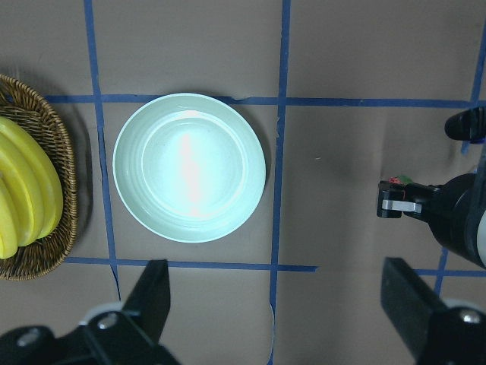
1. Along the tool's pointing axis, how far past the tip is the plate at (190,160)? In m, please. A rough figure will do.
About 0.32 meters
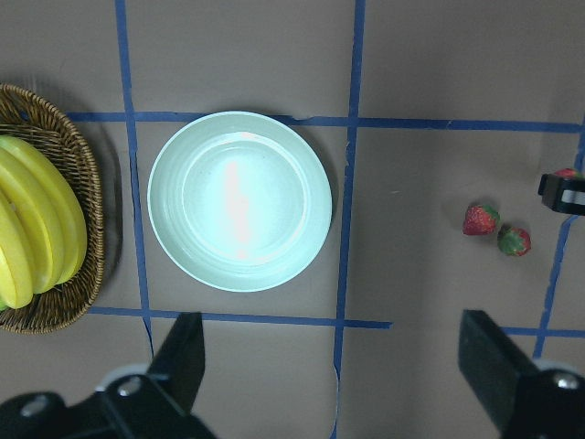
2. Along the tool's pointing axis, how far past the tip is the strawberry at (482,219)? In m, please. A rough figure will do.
About 0.29 meters
